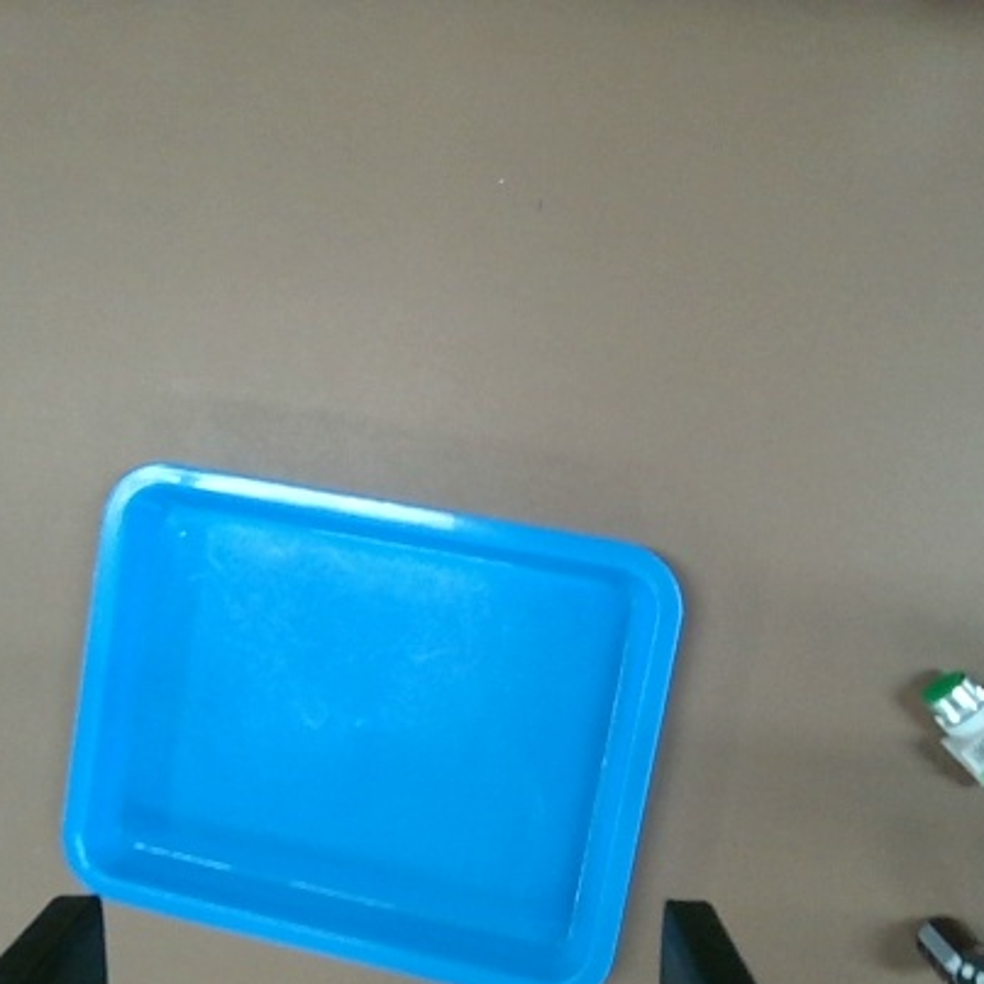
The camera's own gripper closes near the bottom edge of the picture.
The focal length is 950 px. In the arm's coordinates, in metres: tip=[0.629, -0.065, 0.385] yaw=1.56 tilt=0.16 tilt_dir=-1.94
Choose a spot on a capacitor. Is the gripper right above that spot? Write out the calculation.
Capacitor: at (968, 965)
Going straight down, the gripper lands at: (528, 681)
Gap right in the image ≈ 0.226 m
Gap up in the image ≈ -0.144 m
Image right, in the arm's axes = (cos(yaw), sin(yaw)) = (cos(1.56), sin(1.56)) = (0.011, 1.000)
Image up, in the arm's axes = (-sin(yaw), cos(yaw)) = (-1.000, 0.011)
Move = gap right * image right + gap up * image up = 0.226 * (0.011, 1.000) + (-0.144) * (-1.000, 0.011) = (0.146, 0.224) m
Target = tip + move = (0.629, -0.065) + (0.146, 0.224) = (0.775, 0.159) m
Length of the move = sqrt(0.146^2 + 0.224^2) = 0.267 m
Lined up (within 0.02 m)? 0.267 >= 0.02, so no
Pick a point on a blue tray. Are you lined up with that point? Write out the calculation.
Blue tray: at (372, 719)
Going straight down, the gripper lands at: (528, 681)
Gap right in the image ≈ -0.093 m
Gap up in the image ≈ -0.023 m
Image right, in the arm's axes = (cos(yaw), sin(yaw)) = (cos(1.56), sin(1.56)) = (0.011, 1.000)
Image up, in the arm's axes = (-sin(yaw), cos(yaw)) = (-1.000, 0.011)
Move = gap right * image right + gap up * image up = -0.093 * (0.011, 1.000) + (-0.023) * (-1.000, 0.011) = (0.022, -0.093) m
Target = tip + move = (0.629, -0.065) + (0.022, -0.093) = (0.651, -0.158) m
Length of the move = sqrt(0.022^2 + (-0.093)^2) = 0.096 m
Lined up (within 0.02 m)? 0.096 >= 0.02, so no
